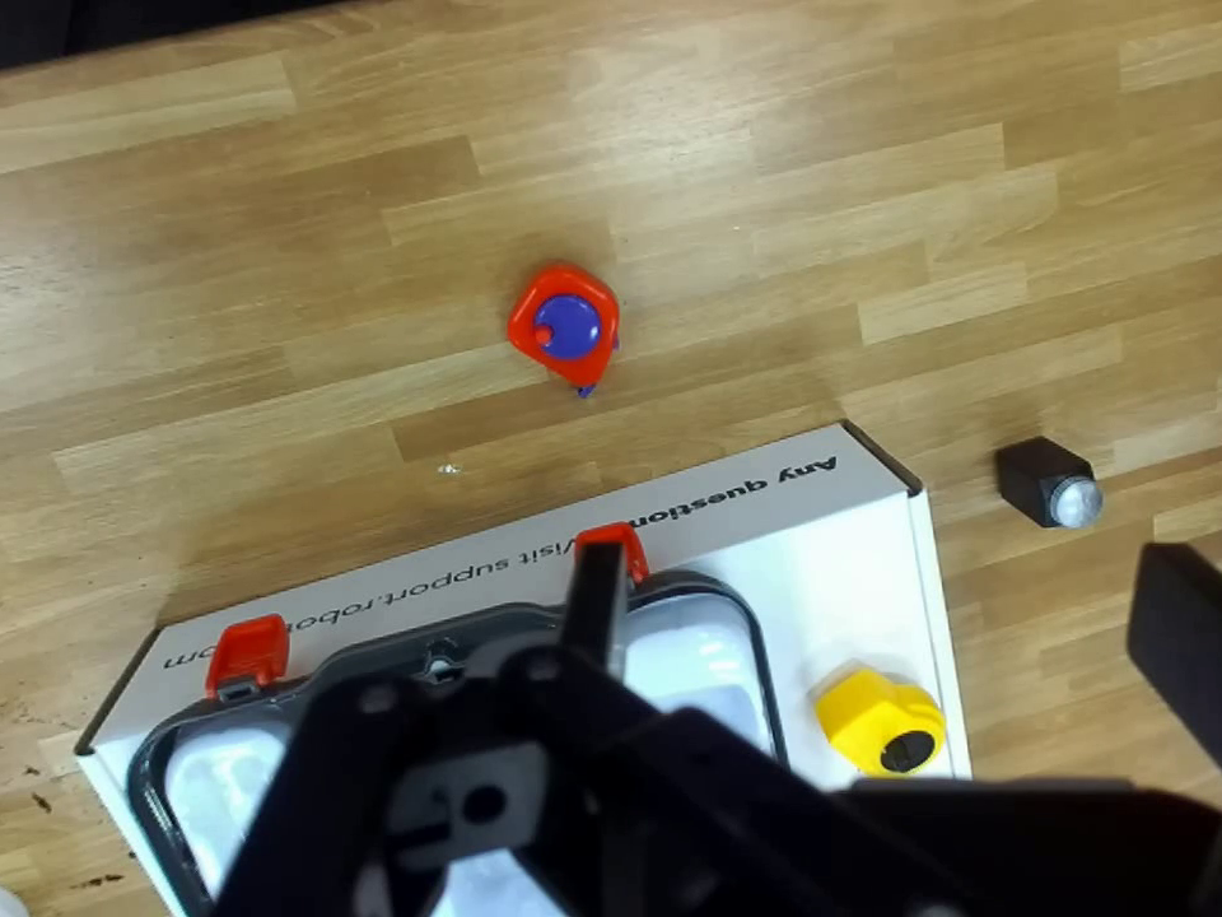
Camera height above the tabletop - 0.512 meters
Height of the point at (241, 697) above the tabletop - 0.139 meters
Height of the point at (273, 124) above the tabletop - 0.000 meters
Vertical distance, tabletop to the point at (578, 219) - 0.000 meters
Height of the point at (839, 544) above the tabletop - 0.116 meters
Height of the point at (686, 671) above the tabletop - 0.167 meters
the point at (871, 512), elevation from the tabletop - 0.117 meters
